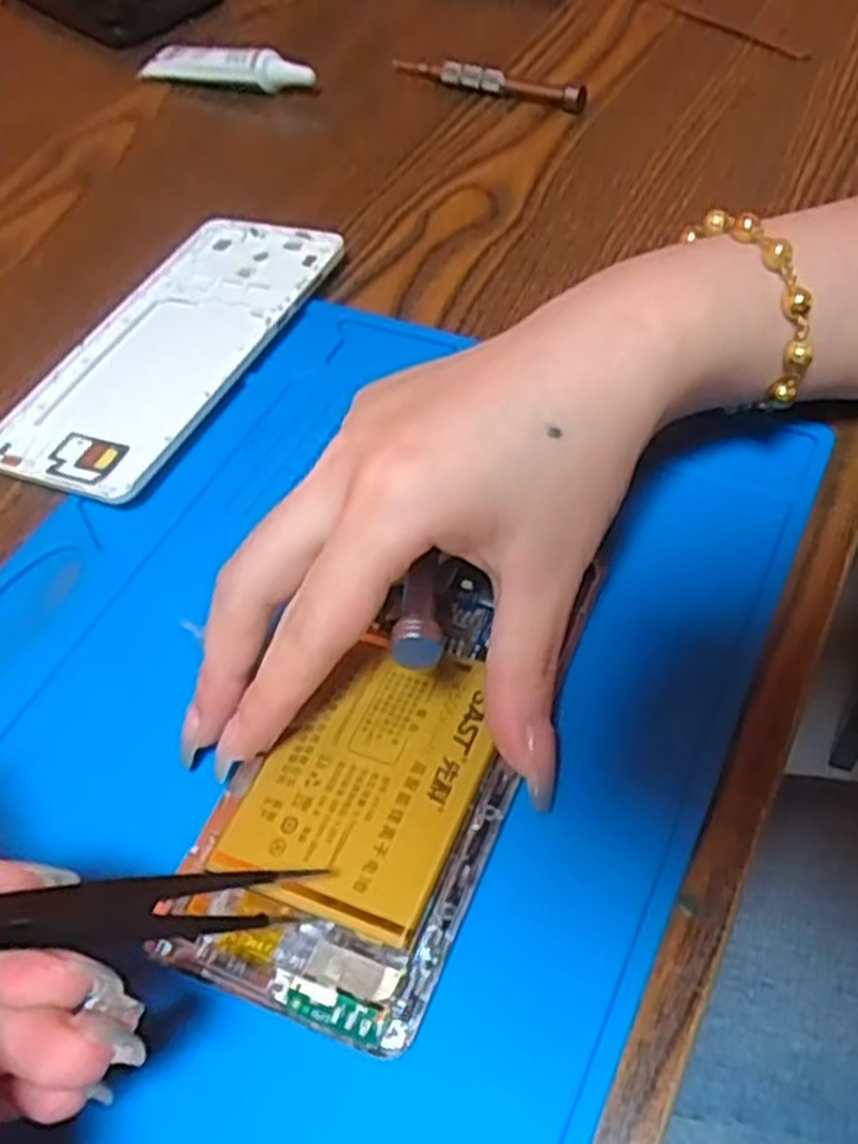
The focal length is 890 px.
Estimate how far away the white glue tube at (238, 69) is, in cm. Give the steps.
Edges: (147, 60), (316, 80)
Actual span across the view ~ 8.6 cm
Span in the image = sqrt((316 - 147)**2 + (80 - 60)**2) = 170 px
Depth = focal length * actual span / span in the image = 890 * 8.6 / 170 = 45.0 cm
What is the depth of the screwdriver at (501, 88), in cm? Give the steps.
Edges: (392, 63), (586, 100)
Actual span across the view ~ 9.6 cm
Span in the image = sqrt((586 - 392)**2 + (100 - 63)**2) = 197 px
Depth = focal length * actual span / span in the image = 890 * 9.6 / 197 = 43.4 cm
